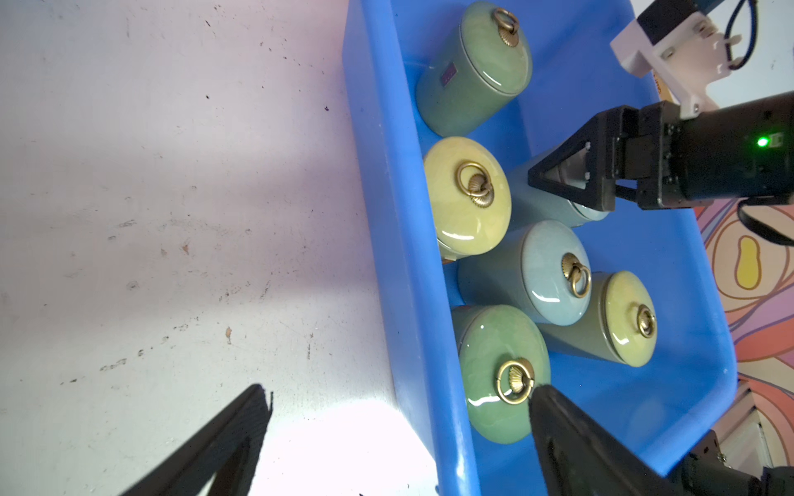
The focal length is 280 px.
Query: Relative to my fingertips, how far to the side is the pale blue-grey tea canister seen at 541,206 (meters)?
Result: Best guess: 0.14 m to the right.
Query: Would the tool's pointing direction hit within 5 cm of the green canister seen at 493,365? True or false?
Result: False.
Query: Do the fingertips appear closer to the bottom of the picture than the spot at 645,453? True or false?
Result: False.
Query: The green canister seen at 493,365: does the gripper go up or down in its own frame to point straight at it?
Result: You'd move down.
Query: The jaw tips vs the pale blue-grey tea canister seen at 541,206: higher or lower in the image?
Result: In the image, the jaw tips appear lower than the pale blue-grey tea canister seen at 541,206.
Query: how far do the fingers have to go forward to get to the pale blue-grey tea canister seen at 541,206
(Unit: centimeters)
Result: Around 19 cm forward.
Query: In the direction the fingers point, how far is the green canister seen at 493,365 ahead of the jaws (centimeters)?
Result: 6 cm along the approach axis.
